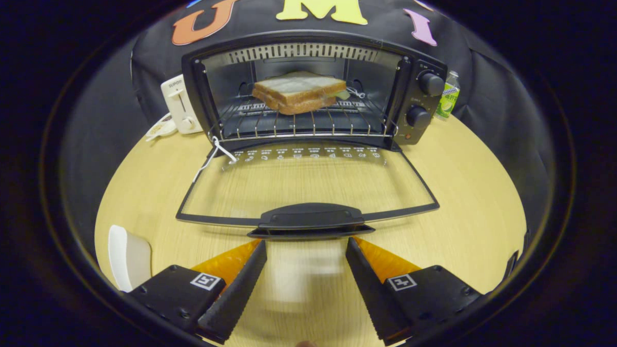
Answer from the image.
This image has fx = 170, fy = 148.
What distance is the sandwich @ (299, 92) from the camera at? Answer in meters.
0.178 m
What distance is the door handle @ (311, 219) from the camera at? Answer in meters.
0.120 m
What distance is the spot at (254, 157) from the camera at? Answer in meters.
0.239 m
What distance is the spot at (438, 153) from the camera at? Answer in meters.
0.265 m
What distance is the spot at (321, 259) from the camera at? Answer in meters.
0.140 m
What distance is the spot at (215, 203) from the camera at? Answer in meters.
0.180 m
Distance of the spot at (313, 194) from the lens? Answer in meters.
0.194 m
